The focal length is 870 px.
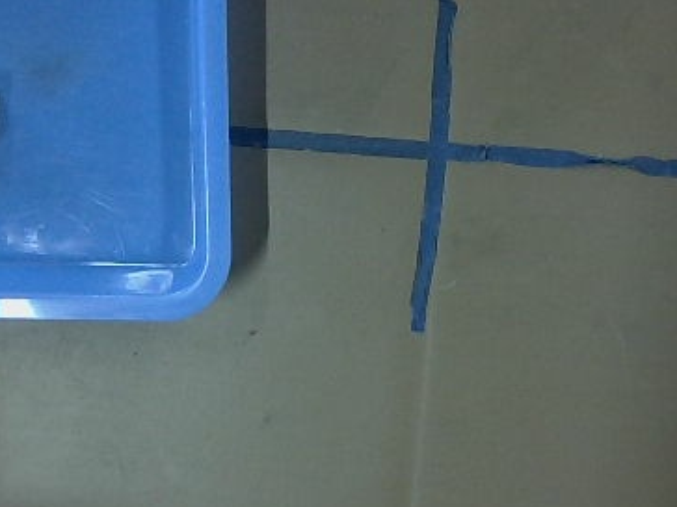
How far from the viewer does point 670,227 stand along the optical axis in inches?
17.94

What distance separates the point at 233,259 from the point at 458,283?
4.86 inches

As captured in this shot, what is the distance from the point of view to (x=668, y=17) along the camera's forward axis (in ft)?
1.423

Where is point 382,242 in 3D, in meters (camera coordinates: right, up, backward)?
(0.024, 0.006, -0.468)

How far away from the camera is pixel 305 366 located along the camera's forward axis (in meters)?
0.486

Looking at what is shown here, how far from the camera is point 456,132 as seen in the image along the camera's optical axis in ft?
1.487

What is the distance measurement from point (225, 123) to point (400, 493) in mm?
231

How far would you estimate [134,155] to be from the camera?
46.8cm

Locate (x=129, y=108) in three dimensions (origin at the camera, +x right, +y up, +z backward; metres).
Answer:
(-0.110, 0.077, -0.463)

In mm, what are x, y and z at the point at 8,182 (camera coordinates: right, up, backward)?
(-178, 38, -476)

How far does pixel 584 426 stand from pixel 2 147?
353 millimetres

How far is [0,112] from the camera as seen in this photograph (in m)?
0.469

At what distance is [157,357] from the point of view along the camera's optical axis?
0.491 meters

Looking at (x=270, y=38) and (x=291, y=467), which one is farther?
(x=291, y=467)

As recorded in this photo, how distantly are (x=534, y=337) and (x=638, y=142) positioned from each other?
0.119 m

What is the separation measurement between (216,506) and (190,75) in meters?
0.245

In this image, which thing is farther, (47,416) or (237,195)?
(47,416)

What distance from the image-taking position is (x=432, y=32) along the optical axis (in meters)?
0.444

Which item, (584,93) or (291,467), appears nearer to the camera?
(584,93)

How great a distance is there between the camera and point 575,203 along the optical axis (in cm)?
45.6

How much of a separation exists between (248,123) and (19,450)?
232mm
